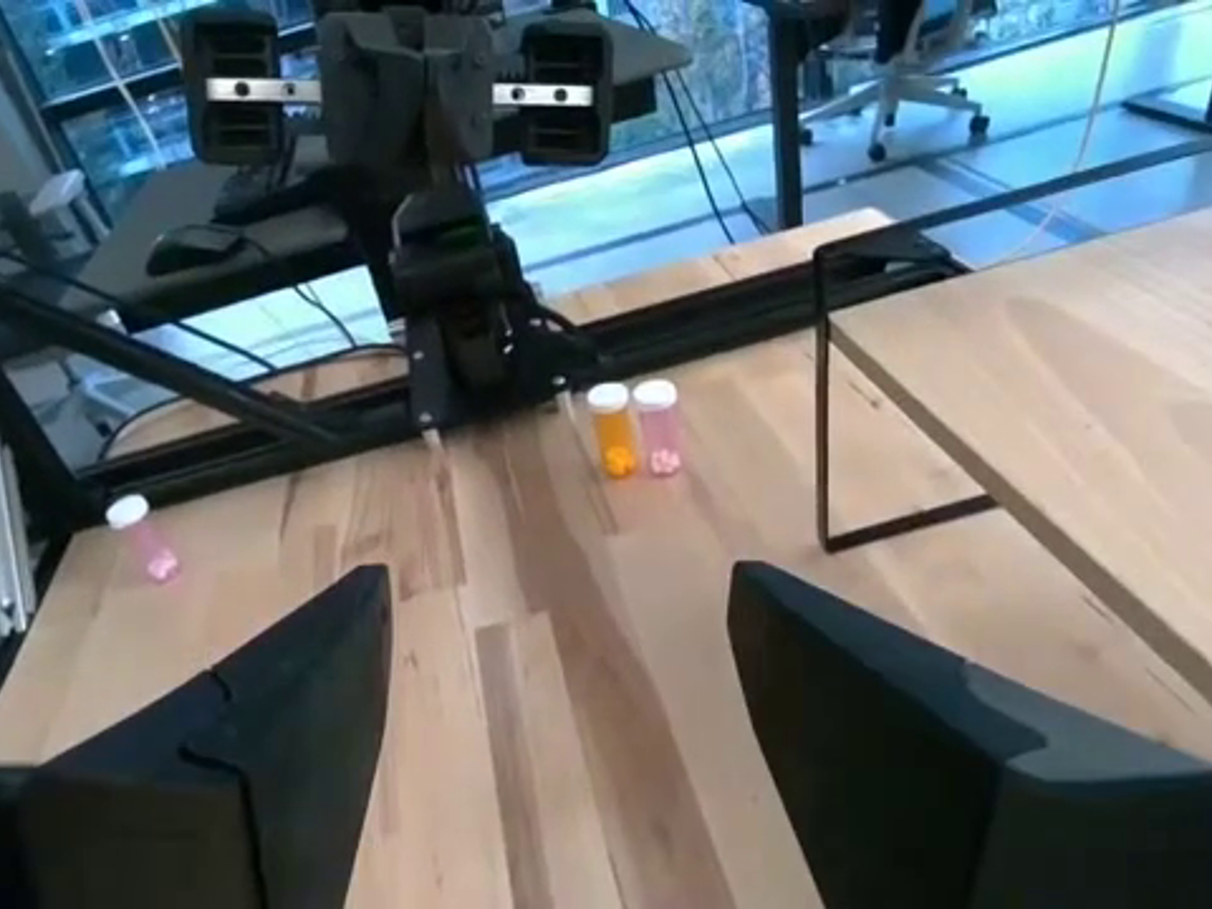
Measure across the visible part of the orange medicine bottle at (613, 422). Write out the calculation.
Actual span ≈ 6.3 cm
Endpoints: (605, 385), (625, 477)
Apparent span = sqrt((625 - 605)^2 + (477 - 385)^2) = 94 px
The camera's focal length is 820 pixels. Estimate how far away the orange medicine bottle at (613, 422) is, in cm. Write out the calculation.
Distance from the camera = focal length * actual span / apparent span = 820 * 6.3 / 94 = 55.0 cm
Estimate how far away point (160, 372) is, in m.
0.590
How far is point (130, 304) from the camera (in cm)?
89.7
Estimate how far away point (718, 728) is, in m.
0.383
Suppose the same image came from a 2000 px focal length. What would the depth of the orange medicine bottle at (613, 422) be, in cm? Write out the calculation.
Distance from the camera = focal length * actual span / apparent span = 2000 * 6.3 / 94 = 134.0 cm
